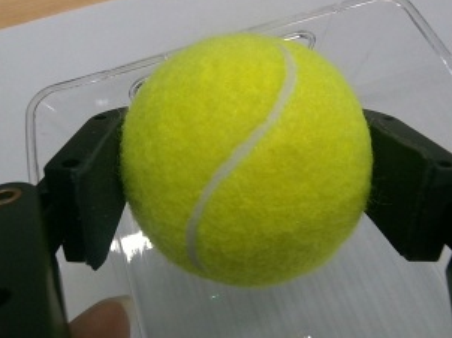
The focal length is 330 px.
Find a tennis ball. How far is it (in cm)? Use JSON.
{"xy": [247, 157], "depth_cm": 7.2}
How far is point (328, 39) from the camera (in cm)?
15.4
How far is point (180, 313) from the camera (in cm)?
15.6
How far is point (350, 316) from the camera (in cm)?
15.5
